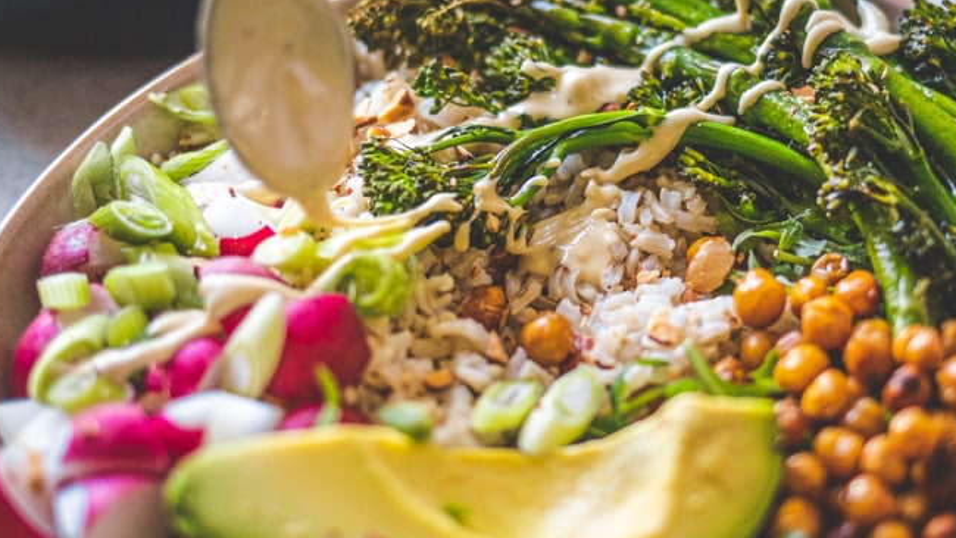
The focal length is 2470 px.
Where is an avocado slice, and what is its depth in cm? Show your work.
Pixel: (486, 503)
Edges: (172, 515), (775, 488)
Span in the image = √((775 - 172)² + (515 - 488)²) = 604 px
Actual span ≈ 10.4 cm
Distance from the camera = focal length × actual span / span in the image = 2470 × 10.4 / 604 = 42.5 cm
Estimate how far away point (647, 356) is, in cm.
47.8
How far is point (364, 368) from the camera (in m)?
0.471
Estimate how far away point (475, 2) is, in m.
0.549
